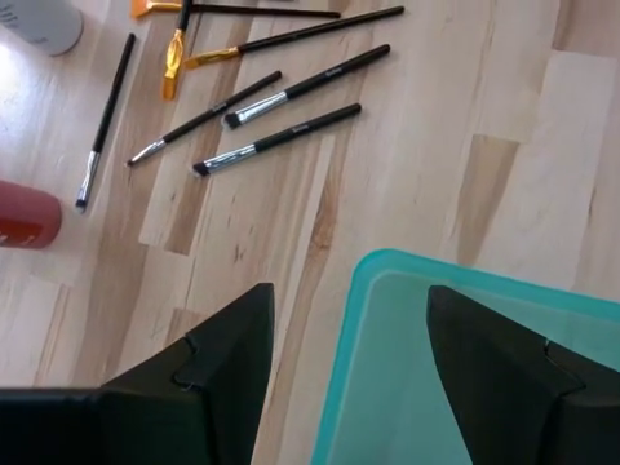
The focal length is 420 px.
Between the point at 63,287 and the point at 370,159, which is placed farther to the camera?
the point at 63,287

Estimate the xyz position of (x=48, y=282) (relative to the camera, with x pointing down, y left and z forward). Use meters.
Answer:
(0.040, 0.211, 0.335)

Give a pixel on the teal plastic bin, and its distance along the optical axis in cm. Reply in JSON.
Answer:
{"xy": [540, 318], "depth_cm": 27.0}

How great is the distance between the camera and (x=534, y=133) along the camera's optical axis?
28.5 centimetres

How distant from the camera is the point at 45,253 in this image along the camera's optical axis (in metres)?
0.338

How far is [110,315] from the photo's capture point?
32.2 centimetres

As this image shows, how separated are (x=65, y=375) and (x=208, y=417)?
0.326 meters

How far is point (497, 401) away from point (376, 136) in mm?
254

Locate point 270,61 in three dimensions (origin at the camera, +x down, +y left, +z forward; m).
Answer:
(-0.133, 0.031, 0.325)

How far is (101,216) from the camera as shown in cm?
33.4

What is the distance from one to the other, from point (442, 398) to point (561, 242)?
130 millimetres

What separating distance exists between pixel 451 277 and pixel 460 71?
0.147 m

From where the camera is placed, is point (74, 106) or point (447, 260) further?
point (74, 106)

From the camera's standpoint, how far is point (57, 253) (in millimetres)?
336

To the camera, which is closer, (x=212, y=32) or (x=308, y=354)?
(x=308, y=354)

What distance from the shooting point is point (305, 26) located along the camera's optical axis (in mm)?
323

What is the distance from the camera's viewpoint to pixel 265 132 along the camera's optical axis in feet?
1.045

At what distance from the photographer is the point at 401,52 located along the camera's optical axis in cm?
30.8
